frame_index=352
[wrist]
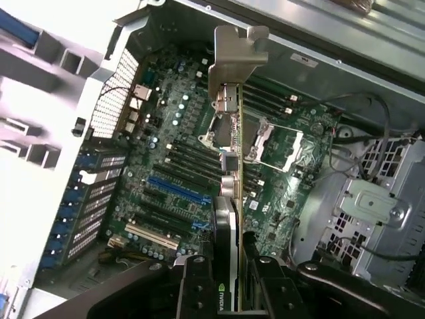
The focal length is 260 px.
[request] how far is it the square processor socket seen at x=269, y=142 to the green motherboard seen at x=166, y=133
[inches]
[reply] 6.3
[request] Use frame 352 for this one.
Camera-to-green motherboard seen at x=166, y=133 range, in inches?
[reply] 16.0
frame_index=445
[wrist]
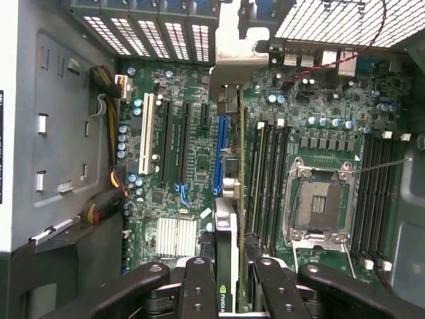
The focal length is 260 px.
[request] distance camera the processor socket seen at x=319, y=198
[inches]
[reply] 11.7
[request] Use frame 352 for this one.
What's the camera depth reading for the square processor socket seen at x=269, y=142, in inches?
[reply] 16.1
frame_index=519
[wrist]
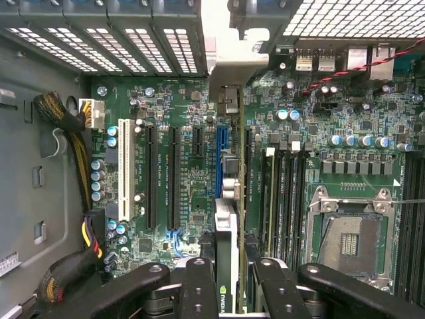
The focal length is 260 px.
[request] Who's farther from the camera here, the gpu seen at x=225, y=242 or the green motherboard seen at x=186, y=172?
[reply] green motherboard
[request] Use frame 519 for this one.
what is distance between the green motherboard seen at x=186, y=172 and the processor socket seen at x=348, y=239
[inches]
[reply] 6.2
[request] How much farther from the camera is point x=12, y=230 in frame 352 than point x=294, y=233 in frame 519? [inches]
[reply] 7.9
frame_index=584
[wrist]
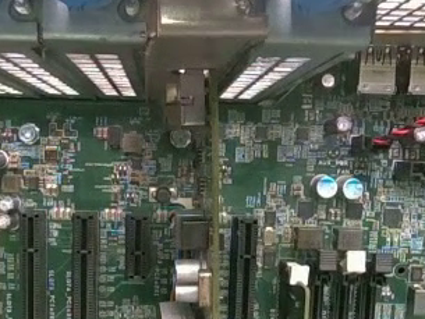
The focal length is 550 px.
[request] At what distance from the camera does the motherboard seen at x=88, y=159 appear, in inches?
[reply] 8.3
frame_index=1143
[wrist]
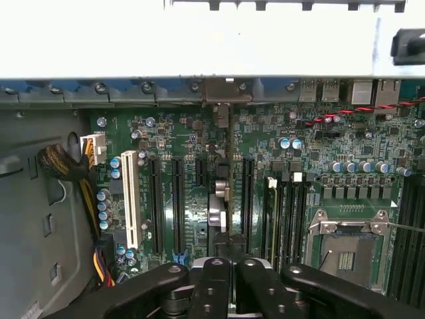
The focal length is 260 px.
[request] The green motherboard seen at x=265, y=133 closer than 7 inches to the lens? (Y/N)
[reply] N.
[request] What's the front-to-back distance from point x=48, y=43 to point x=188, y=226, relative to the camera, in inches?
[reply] 6.7
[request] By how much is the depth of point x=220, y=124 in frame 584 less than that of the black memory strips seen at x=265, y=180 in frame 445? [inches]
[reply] 3.1
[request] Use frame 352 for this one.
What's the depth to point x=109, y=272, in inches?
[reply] 13.7
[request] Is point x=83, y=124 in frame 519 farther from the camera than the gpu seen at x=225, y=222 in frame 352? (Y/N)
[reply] Y.
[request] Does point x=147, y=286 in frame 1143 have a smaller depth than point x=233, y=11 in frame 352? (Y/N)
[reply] Y.
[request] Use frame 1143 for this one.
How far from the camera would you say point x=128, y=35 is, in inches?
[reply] 2.8
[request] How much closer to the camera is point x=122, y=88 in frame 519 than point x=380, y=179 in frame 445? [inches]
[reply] 2.5
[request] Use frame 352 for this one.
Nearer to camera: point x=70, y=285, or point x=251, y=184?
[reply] point x=70, y=285
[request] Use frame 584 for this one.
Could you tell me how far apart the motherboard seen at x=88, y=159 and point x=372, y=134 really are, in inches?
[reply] 4.3
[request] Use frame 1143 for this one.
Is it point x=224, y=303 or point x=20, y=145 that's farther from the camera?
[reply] point x=20, y=145
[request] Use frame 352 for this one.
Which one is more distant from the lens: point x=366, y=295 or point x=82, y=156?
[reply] point x=82, y=156
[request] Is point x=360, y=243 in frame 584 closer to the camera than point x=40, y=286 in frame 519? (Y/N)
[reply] N.
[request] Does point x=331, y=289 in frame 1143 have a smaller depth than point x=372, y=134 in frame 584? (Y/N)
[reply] Y.
